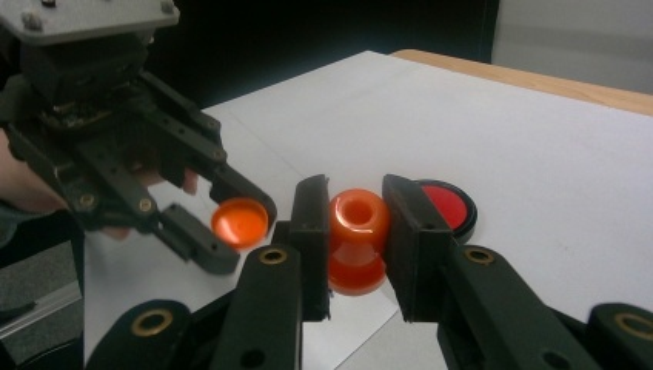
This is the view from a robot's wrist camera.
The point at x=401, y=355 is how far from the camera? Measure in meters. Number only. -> 0.179
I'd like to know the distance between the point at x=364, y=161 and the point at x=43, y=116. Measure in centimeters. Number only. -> 24.9
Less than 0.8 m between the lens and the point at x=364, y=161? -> yep
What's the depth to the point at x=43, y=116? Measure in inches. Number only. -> 5.9
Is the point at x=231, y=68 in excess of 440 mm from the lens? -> yep
